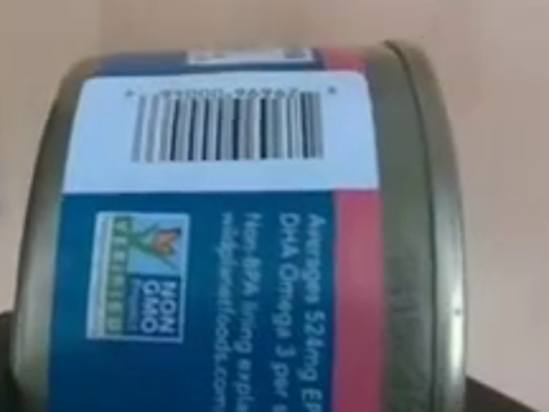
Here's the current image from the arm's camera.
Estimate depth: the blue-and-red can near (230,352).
It's 7 cm away.
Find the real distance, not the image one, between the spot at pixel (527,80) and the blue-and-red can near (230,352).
I'd say 12 cm.
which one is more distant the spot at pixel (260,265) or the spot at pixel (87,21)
The spot at pixel (87,21) is farther.
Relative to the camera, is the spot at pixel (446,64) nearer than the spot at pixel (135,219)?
nope
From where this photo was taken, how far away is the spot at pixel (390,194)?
Estimated at 8 cm.
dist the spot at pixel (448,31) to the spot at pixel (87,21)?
The distance is about 7 cm.
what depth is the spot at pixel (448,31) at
About 17 cm.
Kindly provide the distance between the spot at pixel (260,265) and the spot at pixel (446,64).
They're about 11 cm apart.
